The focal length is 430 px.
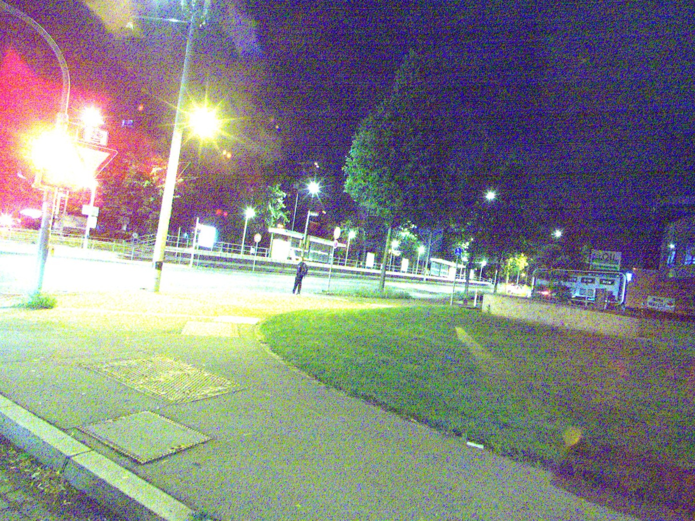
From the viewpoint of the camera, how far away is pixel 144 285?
649 inches

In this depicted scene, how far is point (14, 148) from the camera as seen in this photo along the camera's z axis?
4514 centimetres

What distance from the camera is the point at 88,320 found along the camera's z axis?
7.82 metres

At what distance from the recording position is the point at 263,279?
2800 centimetres

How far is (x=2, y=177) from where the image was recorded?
44.5 meters

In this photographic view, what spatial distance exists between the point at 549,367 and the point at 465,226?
103 ft

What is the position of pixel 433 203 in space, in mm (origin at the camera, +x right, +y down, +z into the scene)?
(4734, -3002, 23226)

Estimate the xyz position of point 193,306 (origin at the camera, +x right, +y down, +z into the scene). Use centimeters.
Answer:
(-383, 113, 1099)

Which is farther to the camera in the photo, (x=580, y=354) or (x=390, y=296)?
(x=390, y=296)

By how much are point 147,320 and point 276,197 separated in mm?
49707

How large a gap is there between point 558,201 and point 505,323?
5976 cm

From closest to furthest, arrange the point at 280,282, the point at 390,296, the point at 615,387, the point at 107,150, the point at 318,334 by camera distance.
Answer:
1. the point at 615,387
2. the point at 318,334
3. the point at 107,150
4. the point at 390,296
5. the point at 280,282

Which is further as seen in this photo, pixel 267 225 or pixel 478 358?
pixel 267 225

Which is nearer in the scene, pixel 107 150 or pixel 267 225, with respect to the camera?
pixel 107 150

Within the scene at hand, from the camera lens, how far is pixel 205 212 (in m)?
72.5

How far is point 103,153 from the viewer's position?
9.39m

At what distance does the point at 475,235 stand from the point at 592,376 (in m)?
30.7

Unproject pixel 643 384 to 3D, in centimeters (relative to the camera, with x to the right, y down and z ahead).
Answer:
(360, 145, 496)

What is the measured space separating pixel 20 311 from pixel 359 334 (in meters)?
6.33

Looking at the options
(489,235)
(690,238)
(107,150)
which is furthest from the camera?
(690,238)

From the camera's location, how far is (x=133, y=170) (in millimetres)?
45560

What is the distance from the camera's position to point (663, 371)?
5312mm

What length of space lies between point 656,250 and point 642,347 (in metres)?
59.9
